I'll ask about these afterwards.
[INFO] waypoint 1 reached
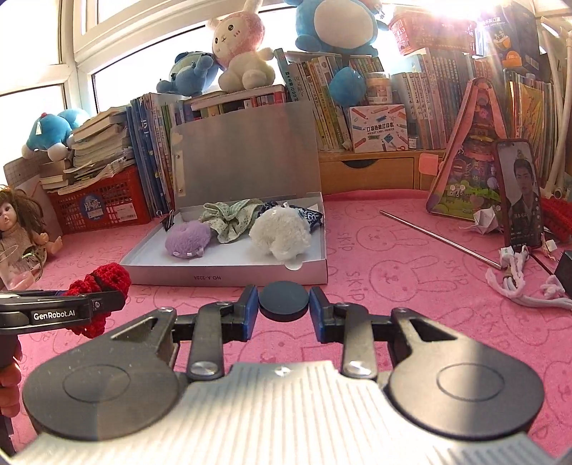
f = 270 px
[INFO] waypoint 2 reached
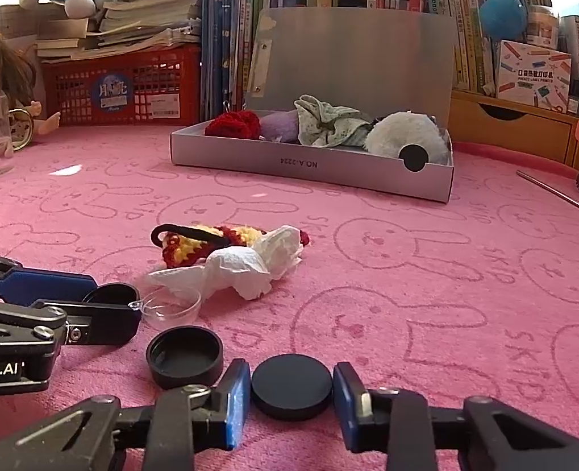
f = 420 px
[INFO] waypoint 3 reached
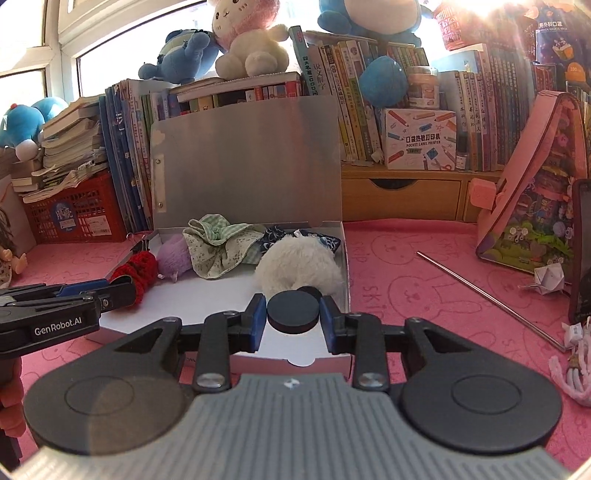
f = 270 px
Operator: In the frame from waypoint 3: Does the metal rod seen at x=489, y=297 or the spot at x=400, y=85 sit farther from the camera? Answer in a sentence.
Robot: As for the metal rod seen at x=489, y=297 and the spot at x=400, y=85, the farther away is the spot at x=400, y=85.
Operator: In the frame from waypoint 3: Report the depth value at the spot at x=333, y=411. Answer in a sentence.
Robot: The spot at x=333, y=411 sits 4.7 cm from the camera.
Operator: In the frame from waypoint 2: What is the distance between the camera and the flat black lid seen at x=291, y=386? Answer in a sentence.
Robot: The camera's distance to the flat black lid seen at x=291, y=386 comes out to 14.2 cm.
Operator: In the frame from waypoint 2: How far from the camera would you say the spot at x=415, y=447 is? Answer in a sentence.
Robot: The spot at x=415, y=447 lies at roughly 6.8 cm from the camera.
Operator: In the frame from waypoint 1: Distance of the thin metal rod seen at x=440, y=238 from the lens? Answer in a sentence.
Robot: Relative to the camera, the thin metal rod seen at x=440, y=238 sits at a depth of 34.5 cm.
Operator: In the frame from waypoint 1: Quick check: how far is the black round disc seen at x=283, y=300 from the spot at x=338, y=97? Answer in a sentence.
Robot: The distance from the black round disc seen at x=283, y=300 to the spot at x=338, y=97 is 47.3 cm.
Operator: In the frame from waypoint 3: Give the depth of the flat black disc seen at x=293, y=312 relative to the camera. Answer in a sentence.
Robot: By my estimate, the flat black disc seen at x=293, y=312 is 13.5 cm from the camera.
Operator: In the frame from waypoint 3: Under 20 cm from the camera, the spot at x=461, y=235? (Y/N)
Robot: N
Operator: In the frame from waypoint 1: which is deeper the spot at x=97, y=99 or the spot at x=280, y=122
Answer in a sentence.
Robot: Between the spot at x=97, y=99 and the spot at x=280, y=122, the one lying at greater depth is the spot at x=97, y=99.
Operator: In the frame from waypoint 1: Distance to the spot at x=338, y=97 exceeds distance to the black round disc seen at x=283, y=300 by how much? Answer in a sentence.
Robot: Relative to the camera, the spot at x=338, y=97 is deeper than the black round disc seen at x=283, y=300 by 35.1 cm.
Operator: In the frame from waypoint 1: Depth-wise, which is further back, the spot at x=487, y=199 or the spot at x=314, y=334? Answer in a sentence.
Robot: Comparing the spot at x=487, y=199 with the spot at x=314, y=334, the object at greater depth is the spot at x=487, y=199.
